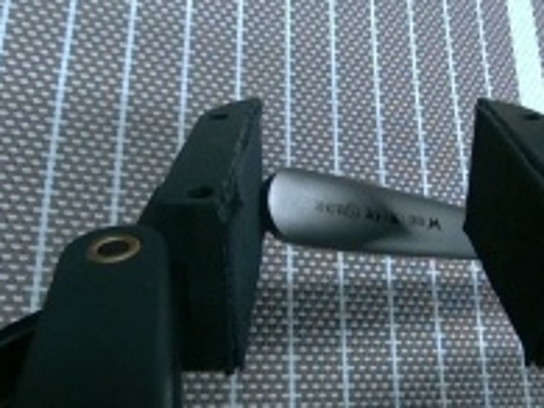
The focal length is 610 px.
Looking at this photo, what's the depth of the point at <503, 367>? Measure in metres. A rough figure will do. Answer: The z-distance from the camera to the point at <503, 367> is 0.15 m.
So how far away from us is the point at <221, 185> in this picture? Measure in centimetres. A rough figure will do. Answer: The estimated depth of the point at <221, 185> from the camera is 8 cm.
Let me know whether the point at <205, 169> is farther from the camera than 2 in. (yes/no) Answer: yes
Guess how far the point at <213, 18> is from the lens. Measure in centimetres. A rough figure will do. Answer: The depth of the point at <213, 18> is 15 cm.
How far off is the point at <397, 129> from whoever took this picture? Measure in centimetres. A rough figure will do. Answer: The distance from the camera to the point at <397, 129> is 16 cm.
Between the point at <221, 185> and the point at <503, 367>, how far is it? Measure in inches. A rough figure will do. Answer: The distance separating the point at <503, 367> and the point at <221, 185> is roughly 4 in.
